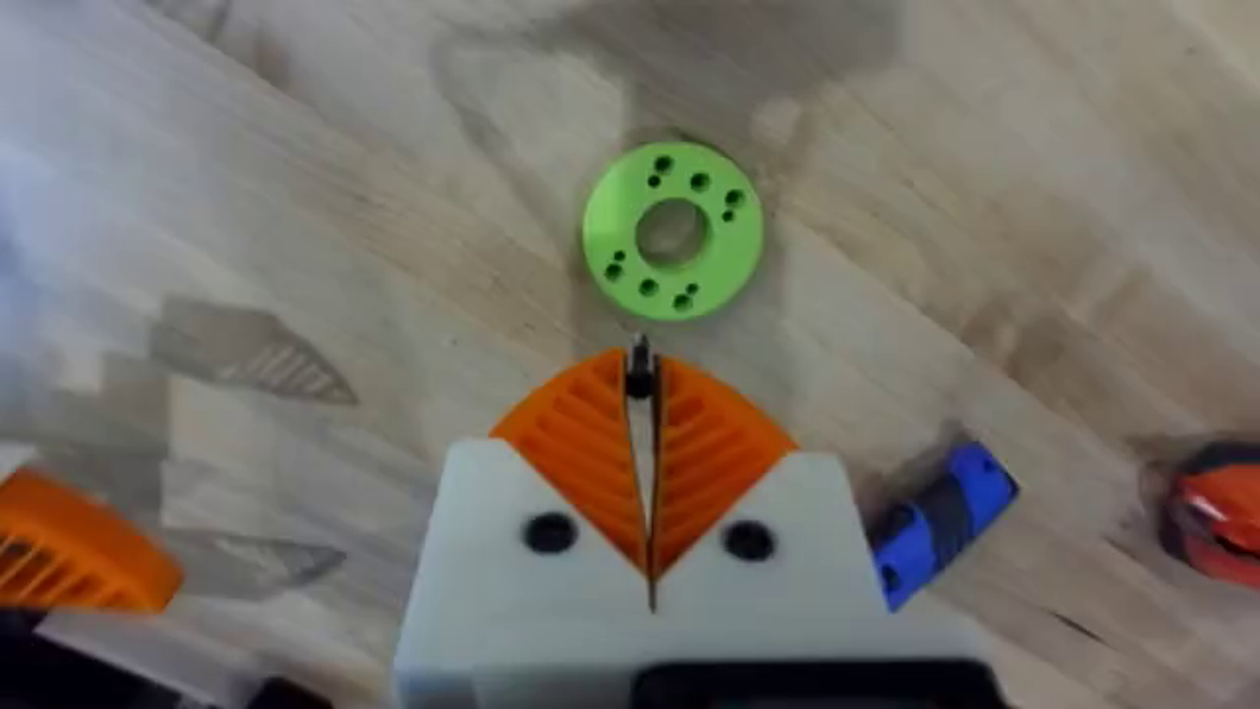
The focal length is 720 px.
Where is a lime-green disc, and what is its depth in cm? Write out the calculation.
Location: (666, 170)
Endpoints: (583, 231), (762, 231)
Apparent span = 762 - 583 = 179 px
True span ≈ 8.7 cm
Depth = focal length * true span / apparent span = 720 * 8.7 / 179 = 35.0 cm
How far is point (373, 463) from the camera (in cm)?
40.3
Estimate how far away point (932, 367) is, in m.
0.405
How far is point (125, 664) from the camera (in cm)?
43.7
